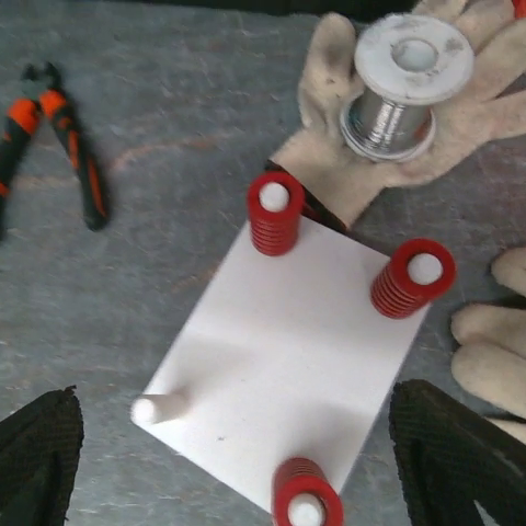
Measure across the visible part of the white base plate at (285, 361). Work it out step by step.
Real size ~ 15.7 cm
Edge pixels: (220, 479), (360, 245)
Apparent size = sqrt((360 - 220)**2 + (479 - 245)**2) = 273 px
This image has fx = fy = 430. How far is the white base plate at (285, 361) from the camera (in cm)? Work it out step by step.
Distance from the camera = focal length * real size / apparent size = 430 * 15.7 / 273 = 24.7 cm
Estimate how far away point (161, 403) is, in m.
0.206
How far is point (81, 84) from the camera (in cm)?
33.8
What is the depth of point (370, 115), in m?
0.264
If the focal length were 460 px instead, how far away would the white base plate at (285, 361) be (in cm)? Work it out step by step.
Distance from the camera = focal length * real size / apparent size = 460 * 15.7 / 273 = 26.5 cm
